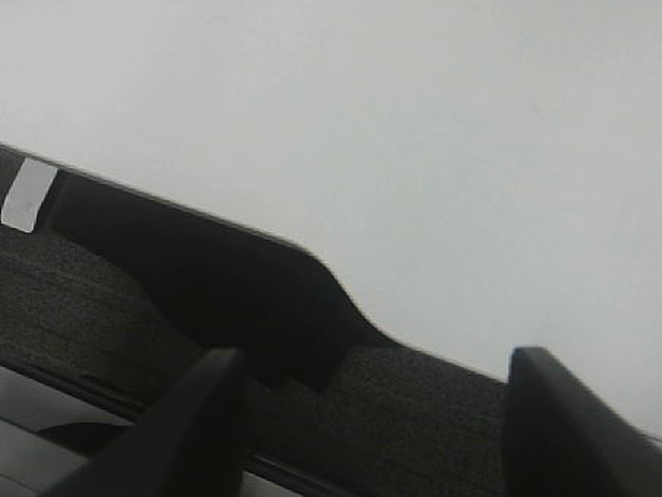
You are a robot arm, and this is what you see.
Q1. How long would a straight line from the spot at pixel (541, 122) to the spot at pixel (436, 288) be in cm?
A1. 8.6 centimeters

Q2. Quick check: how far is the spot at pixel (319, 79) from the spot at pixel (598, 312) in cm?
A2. 15.8 centimeters

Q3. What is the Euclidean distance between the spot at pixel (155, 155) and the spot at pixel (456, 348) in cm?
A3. 15.9 centimeters

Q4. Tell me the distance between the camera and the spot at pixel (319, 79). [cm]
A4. 33.1 centimeters

